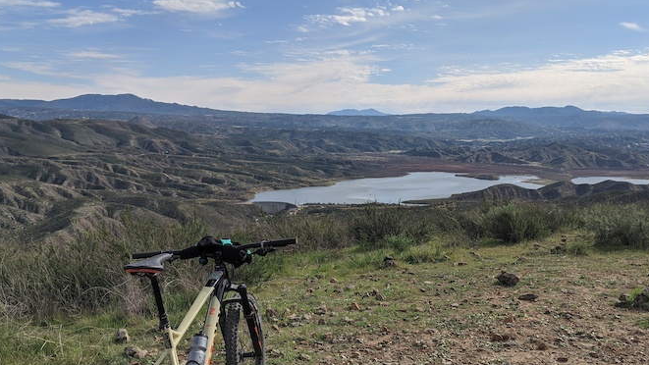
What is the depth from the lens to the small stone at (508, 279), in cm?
606.4
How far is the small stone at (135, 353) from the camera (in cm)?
377.7
